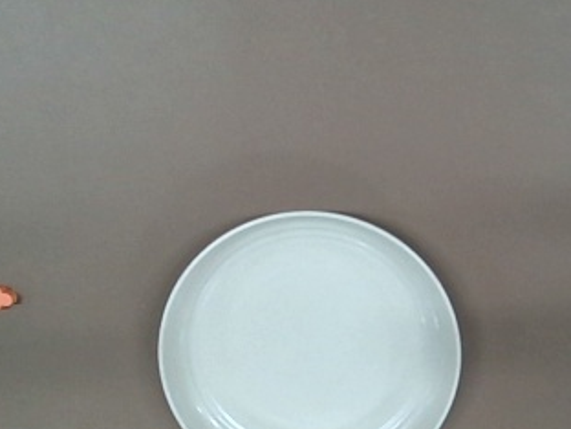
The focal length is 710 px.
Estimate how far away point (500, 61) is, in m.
0.443
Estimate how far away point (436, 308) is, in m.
0.467
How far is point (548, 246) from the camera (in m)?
0.470
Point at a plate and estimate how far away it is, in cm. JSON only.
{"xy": [312, 338], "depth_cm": 48.3}
